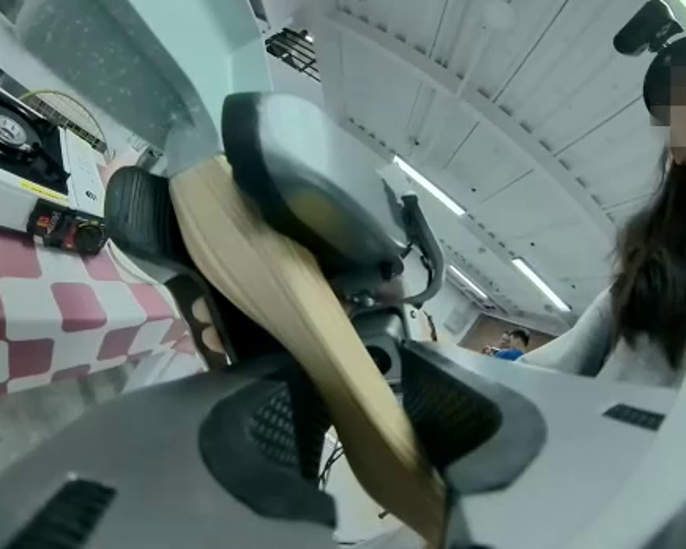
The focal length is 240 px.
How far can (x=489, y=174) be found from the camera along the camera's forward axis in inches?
87.18

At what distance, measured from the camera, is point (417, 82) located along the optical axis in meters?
1.810

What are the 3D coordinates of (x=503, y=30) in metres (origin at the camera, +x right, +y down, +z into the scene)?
(1.029, -1.562, 0.841)

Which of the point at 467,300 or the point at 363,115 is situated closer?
the point at 363,115

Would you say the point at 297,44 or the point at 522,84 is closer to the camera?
the point at 522,84

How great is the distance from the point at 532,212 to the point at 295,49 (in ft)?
16.879

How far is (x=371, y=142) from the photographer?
3.470 meters

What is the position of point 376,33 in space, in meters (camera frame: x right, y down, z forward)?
(0.247, -2.195, 1.509)

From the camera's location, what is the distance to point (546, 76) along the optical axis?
0.910 metres

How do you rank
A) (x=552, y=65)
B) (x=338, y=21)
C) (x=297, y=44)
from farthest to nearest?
(x=297, y=44)
(x=338, y=21)
(x=552, y=65)

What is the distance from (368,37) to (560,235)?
2.992 metres

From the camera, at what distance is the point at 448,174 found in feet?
9.285

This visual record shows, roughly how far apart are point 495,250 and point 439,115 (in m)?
2.370

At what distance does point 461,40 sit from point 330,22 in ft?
4.526

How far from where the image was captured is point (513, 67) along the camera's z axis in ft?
3.391

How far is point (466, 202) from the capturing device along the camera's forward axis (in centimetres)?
310.7

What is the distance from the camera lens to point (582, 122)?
37.97 inches

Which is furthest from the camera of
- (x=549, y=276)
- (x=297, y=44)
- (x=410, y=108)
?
(x=297, y=44)

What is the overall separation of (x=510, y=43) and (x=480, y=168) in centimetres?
147.1

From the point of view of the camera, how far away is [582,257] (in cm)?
201.8

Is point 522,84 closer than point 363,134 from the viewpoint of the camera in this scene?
Yes

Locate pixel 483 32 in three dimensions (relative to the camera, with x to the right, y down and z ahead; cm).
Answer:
(94.8, -165.2, 95.4)

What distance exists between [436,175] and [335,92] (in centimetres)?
193.1
